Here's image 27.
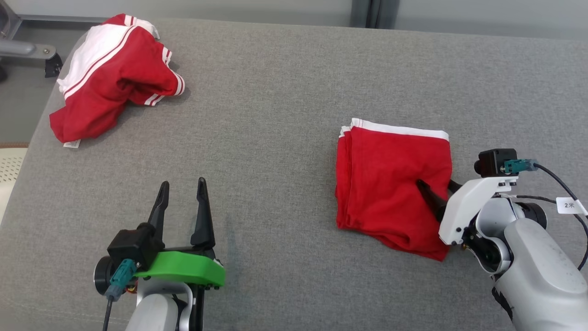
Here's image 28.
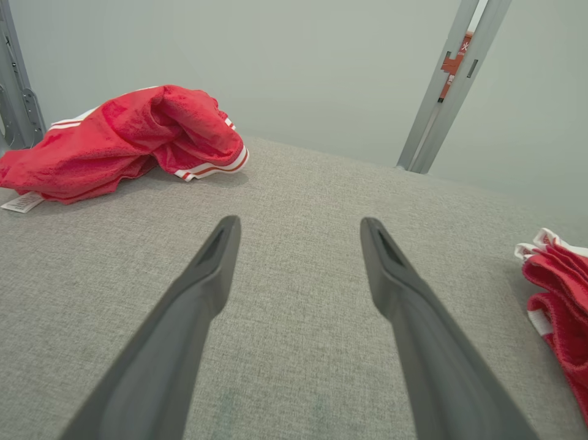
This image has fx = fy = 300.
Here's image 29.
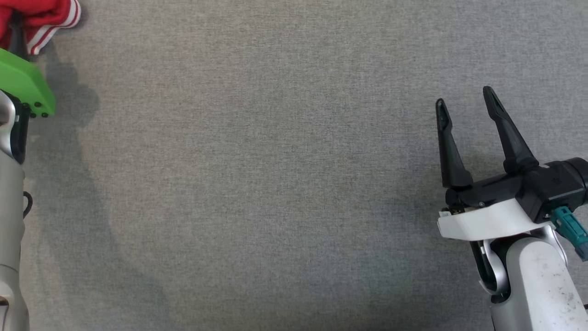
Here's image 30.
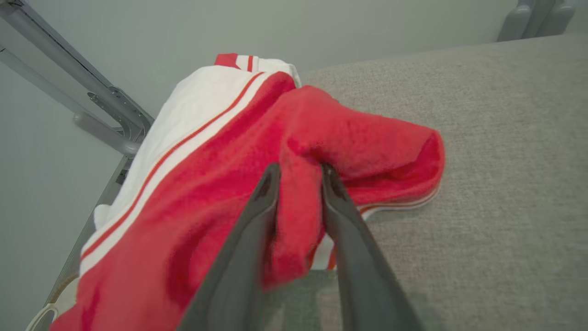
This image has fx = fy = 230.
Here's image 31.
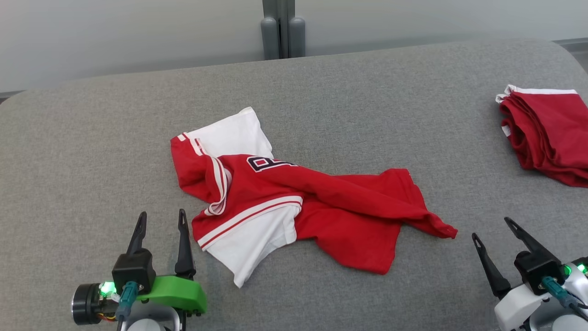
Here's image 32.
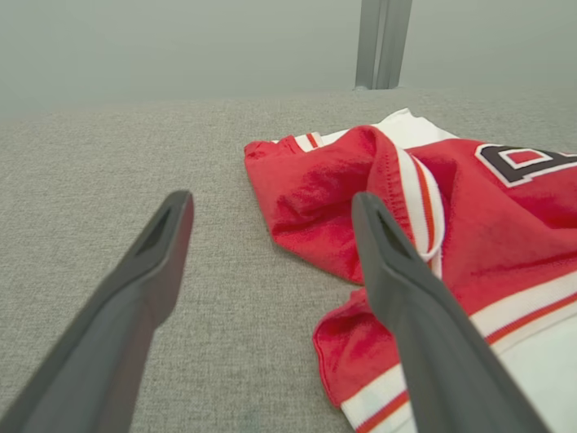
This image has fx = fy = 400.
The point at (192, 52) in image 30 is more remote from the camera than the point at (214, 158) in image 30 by 39.4 centimeters.
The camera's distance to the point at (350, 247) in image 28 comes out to 25.8 centimeters.
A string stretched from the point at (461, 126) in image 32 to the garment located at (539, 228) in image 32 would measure 17.2 centimeters.
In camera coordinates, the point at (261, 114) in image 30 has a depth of 14.3 centimeters.
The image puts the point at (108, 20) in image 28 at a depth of 61.7 centimeters.
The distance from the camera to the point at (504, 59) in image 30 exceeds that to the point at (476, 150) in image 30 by 3.7 centimeters.
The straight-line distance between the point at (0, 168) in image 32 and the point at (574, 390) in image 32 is 37.6 centimeters.
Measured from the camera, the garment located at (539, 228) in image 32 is 17.5 centimeters away.
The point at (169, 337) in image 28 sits 6.4 centimeters from the camera.
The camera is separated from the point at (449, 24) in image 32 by 64.4 centimeters.
